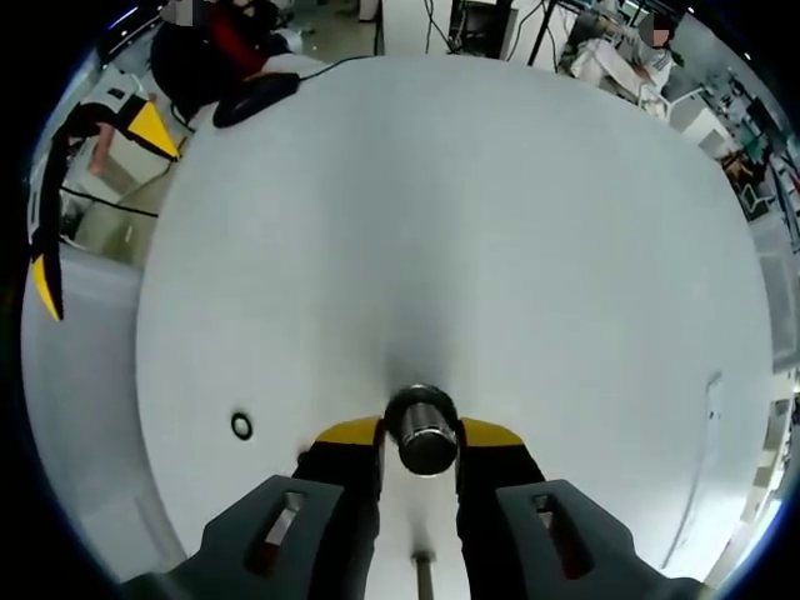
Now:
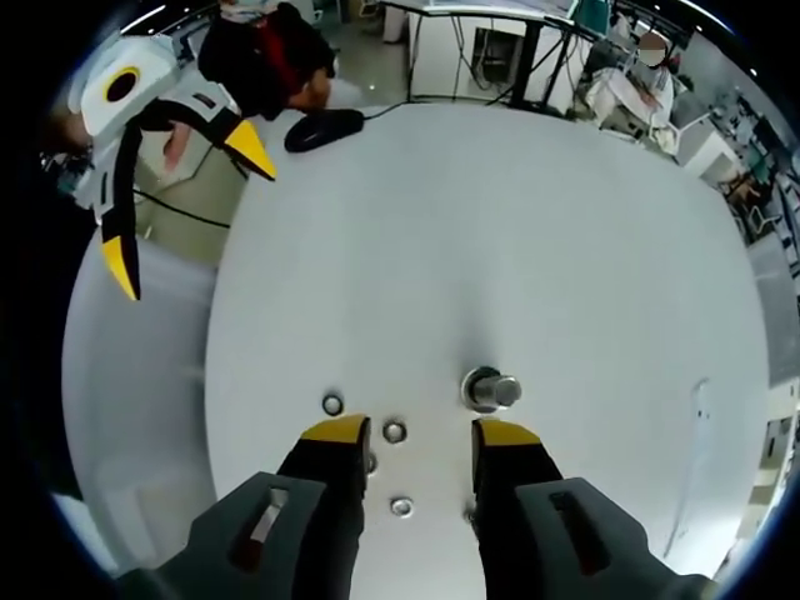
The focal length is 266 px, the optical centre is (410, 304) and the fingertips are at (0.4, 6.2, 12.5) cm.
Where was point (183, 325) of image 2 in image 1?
[116, 334]
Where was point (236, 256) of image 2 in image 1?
[162, 252]
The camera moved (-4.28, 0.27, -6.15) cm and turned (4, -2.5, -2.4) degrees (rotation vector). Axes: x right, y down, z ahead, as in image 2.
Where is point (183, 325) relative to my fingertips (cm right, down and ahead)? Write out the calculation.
Match in image 1: (116, 334)
Lens distortion: too large to triangulate
Depth by eye ≈ 20.7 cm
Right of the camera ≈ -24.4 cm
Down from the camera ≈ 2.3 cm
Offset = (right, down, depth) − fingertips = (-24.4, 2.3, 20.7) − (0.4, 6.2, 12.5) = (-24.8, -3.9, 8.2) cm
Between the fingers? no
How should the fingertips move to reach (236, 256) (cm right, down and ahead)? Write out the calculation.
Match in image 1: (162, 252)
Lens distortion: too large to triangulate
Depth by eye ≈ 24.1 cm
Right of the camera ≈ -18.9 cm
Down from the camera ≈ -5.2 cm
Offset = (right, down, depth) − fingertips = (-18.9, -5.2, 24.1) − (0.4, 6.2, 12.5) = (-19.3, -11.4, 11.6) cm
Between the fingers? no
